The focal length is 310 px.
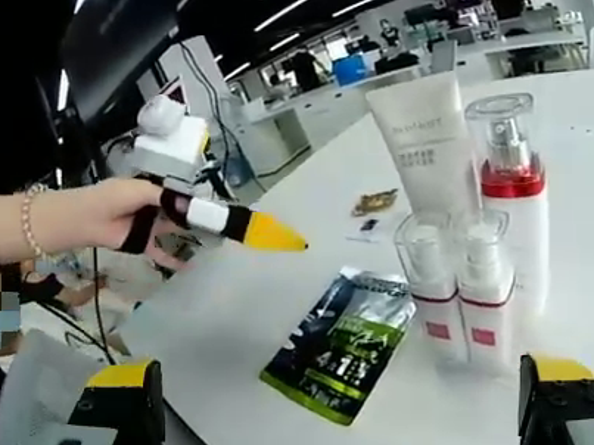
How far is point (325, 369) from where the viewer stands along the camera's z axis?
245mm

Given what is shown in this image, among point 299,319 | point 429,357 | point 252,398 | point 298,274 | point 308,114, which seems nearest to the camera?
point 429,357

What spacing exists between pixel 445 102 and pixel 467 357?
0.525 feet

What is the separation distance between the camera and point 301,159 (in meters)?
3.815

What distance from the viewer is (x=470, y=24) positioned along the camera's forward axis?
10.651 feet

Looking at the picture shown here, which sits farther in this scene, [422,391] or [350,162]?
[350,162]

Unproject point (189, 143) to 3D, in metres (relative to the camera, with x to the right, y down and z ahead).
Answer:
(-0.101, -0.072, 0.272)

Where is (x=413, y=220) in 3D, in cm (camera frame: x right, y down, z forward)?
(6.3, -0.1, 16.0)

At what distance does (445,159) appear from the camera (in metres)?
0.166

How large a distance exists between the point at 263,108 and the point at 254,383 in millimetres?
3856

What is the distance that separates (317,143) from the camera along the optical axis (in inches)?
123.47

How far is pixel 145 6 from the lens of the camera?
1.670 ft

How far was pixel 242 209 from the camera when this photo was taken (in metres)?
0.248

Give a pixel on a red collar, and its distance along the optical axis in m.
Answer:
(513, 183), 0.132 m

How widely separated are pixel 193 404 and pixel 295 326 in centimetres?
14.4

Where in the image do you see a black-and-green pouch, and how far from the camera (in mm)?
(341, 345), 259 mm

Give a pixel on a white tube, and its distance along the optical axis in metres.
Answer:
(420,151), 0.173 metres

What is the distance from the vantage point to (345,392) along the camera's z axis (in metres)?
0.216

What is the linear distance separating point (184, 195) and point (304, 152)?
381.5 centimetres

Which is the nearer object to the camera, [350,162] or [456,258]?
[456,258]
